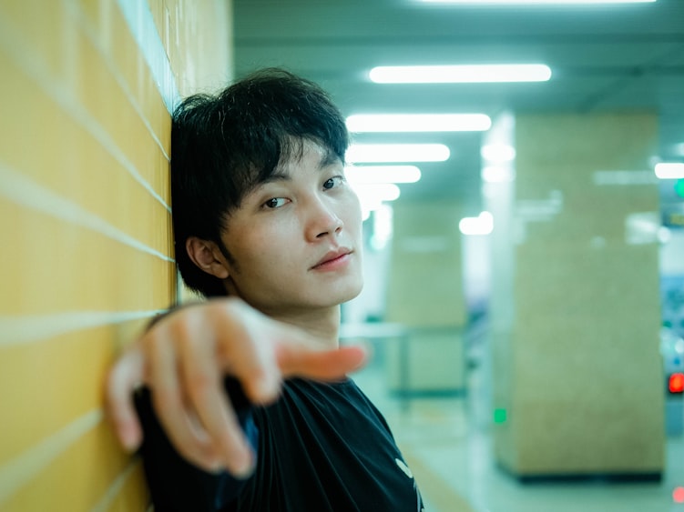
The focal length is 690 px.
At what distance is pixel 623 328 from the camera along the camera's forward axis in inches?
247

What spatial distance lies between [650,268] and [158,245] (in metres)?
5.99

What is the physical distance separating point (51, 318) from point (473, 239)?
19.8 meters

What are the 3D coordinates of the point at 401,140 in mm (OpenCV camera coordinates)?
(615, -1207, 7203)

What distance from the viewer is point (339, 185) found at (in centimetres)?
145

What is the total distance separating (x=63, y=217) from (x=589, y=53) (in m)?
4.74

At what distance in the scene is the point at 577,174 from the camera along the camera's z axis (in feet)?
20.8

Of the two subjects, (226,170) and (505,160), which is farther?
(505,160)

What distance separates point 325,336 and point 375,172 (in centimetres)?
764

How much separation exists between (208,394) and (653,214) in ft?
21.4

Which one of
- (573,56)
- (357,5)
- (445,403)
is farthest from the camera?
(445,403)

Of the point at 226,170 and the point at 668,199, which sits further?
the point at 668,199

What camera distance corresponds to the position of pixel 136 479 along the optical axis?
0.89 meters

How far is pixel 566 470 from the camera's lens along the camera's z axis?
20.6 ft

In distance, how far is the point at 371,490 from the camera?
1.20 metres

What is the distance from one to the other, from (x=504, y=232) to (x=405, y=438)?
3290mm

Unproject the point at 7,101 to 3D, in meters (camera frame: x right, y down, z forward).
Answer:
(-0.22, -0.10, 0.44)

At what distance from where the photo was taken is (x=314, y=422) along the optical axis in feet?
3.96

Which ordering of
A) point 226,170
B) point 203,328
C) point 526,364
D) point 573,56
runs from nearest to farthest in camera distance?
point 203,328, point 226,170, point 573,56, point 526,364

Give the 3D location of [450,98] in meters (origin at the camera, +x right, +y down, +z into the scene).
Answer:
(0.89, -1.29, 5.69)

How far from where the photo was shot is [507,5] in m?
3.81

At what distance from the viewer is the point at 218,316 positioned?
1.62 feet

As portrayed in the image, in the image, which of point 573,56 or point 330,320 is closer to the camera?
point 330,320
